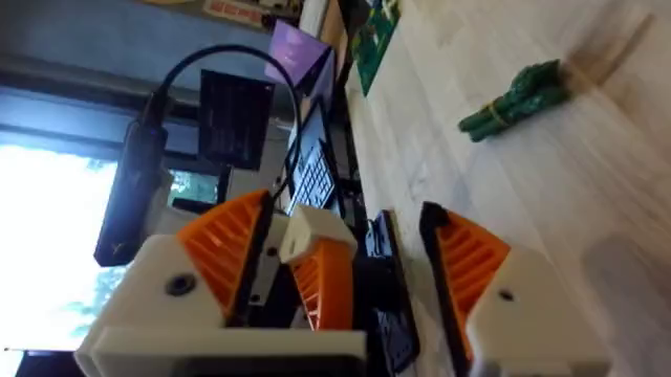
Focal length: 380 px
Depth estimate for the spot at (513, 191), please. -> Maybe 0.307 m.
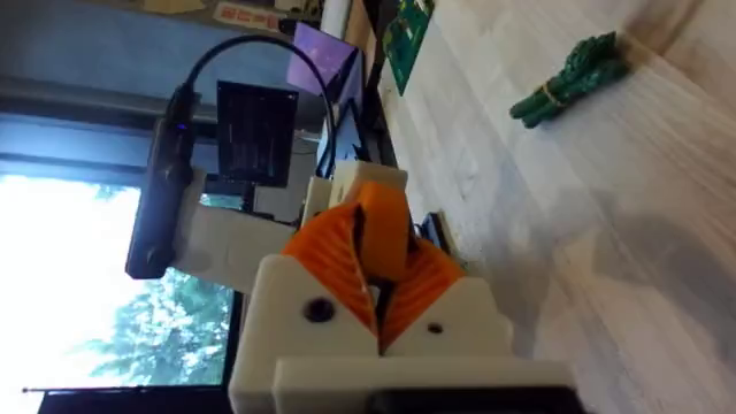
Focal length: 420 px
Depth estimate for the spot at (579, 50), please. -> Maybe 0.281 m.
